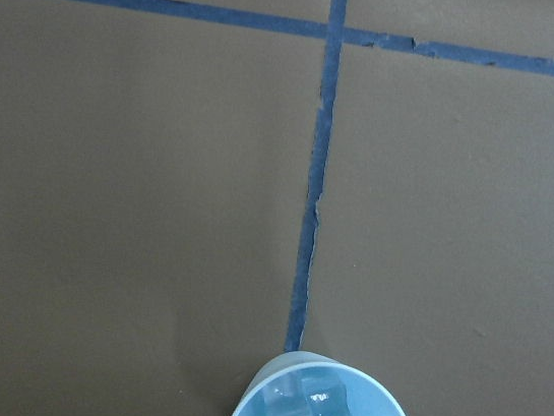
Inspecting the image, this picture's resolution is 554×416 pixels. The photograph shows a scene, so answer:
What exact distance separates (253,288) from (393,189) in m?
0.099

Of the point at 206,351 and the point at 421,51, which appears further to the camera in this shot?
the point at 421,51

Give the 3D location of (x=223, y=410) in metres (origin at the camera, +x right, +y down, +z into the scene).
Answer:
(-0.030, 0.111, 0.257)

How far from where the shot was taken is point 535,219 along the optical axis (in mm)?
277

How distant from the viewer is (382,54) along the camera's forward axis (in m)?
0.285

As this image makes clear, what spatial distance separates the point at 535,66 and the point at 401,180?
11.1cm

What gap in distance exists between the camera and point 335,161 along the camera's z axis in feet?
0.905

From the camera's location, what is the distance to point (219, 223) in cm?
26.9

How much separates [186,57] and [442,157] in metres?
0.161

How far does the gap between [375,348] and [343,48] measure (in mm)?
177

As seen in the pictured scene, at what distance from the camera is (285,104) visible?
0.279 m

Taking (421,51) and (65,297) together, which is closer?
(65,297)

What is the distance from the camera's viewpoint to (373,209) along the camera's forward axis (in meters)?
0.274

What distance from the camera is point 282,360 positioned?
23.9 cm

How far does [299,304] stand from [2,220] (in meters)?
0.171

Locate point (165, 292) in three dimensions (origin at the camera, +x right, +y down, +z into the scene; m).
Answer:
(-0.062, 0.047, 0.264)

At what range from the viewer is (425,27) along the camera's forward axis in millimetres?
288

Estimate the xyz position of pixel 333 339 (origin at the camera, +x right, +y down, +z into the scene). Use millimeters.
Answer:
(32, 74, 264)

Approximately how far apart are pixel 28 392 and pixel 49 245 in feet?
0.260

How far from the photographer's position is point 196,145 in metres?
0.274
